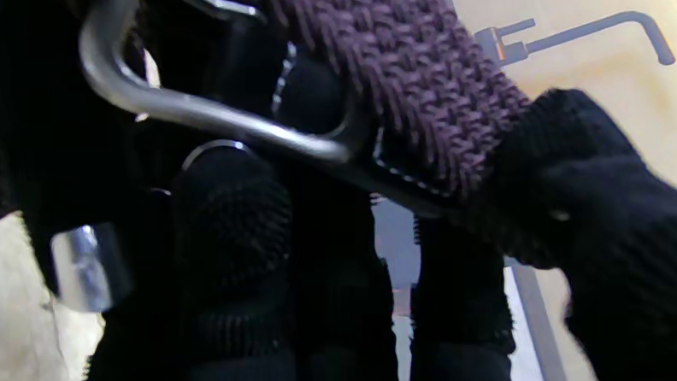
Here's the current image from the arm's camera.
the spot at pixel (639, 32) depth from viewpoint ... 42 cm
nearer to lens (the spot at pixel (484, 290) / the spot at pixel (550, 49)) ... the spot at pixel (484, 290)
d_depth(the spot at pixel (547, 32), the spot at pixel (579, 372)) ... 10 cm
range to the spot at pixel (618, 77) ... 41 cm
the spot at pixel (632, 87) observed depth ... 40 cm
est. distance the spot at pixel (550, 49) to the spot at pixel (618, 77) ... 6 cm
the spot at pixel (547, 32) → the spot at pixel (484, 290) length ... 41 cm
